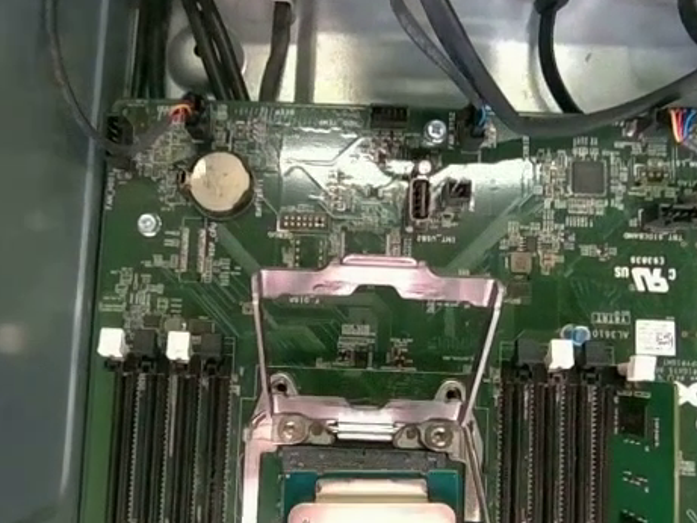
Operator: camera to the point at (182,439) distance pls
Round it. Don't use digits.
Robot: seven inches
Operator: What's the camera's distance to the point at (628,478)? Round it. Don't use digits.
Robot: seven inches
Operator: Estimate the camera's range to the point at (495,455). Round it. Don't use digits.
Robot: seven inches
